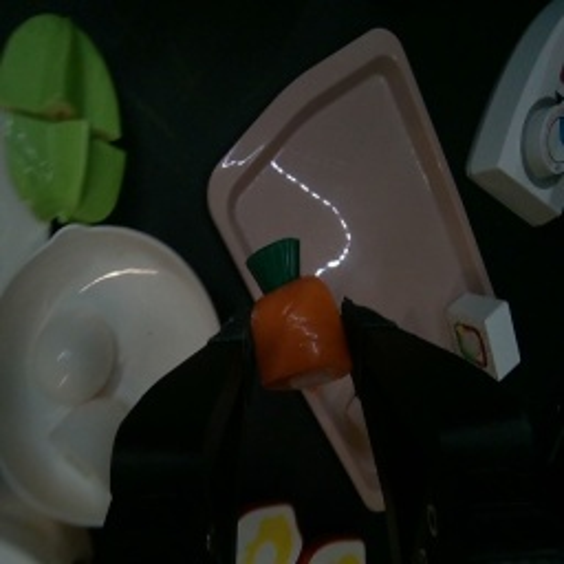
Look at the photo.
Figure out whether point column 29, row 413 or point column 461, row 73 is nearer the camera.
point column 29, row 413
Determine whether point column 375, row 148 is positioned farther from the camera than point column 221, row 36.
yes
Seen from the camera, which is farther off, point column 452, row 87 or point column 45, row 373?
point column 452, row 87
how far away is point column 512, row 135 from the camera in this shot
Answer in inches. Digits only.
10.0
How much distance lies between point column 452, row 87 and point column 512, row 135, point to point in inches? Digits only.
2.0
